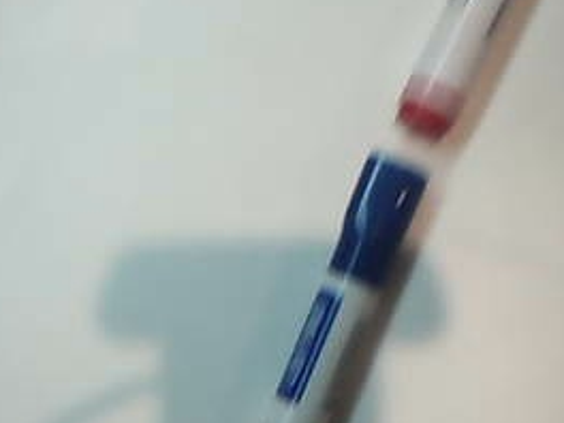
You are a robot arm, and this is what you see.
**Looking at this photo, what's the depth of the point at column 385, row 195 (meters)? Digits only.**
0.235

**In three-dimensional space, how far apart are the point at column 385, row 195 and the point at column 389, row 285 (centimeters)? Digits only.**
2.5

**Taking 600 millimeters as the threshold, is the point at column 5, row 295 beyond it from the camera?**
No

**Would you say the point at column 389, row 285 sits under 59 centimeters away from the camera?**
Yes

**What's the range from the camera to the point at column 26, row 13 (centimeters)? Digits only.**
26.9

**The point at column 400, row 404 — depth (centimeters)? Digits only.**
24.0

